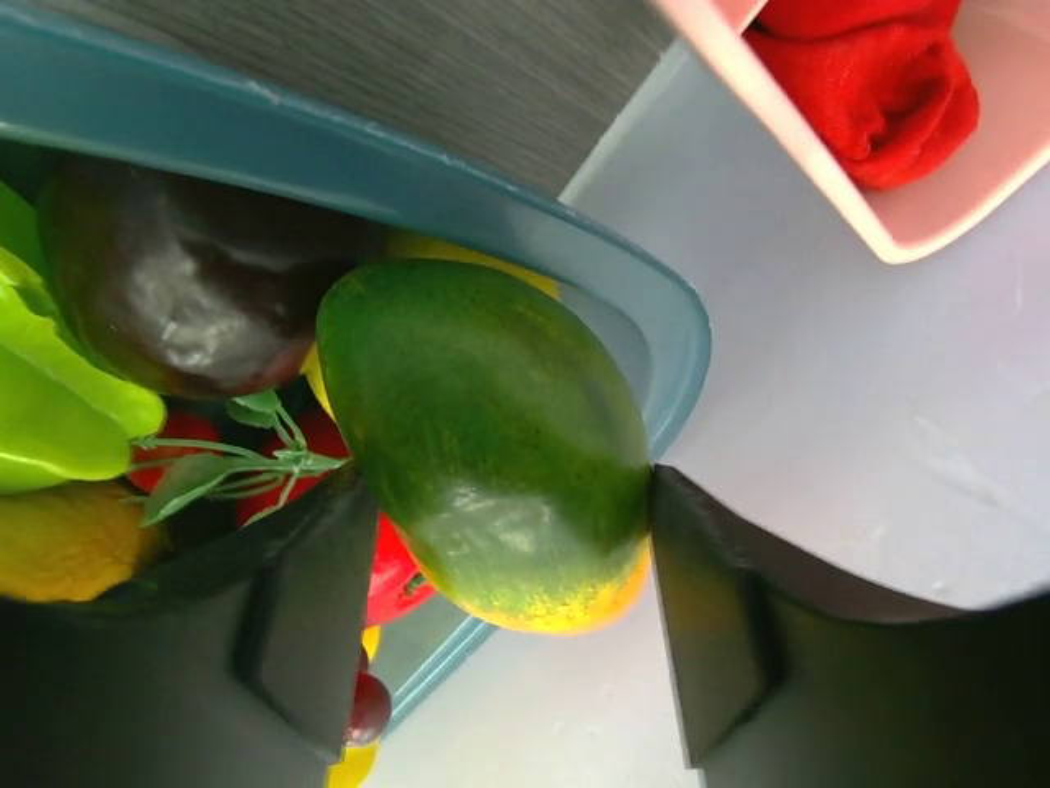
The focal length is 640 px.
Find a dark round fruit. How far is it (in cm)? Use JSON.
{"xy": [181, 279], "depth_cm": 11.1}
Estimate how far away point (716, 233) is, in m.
0.243
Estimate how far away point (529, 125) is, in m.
0.188
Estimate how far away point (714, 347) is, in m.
0.243
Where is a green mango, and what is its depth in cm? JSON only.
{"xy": [476, 444], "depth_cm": 10.8}
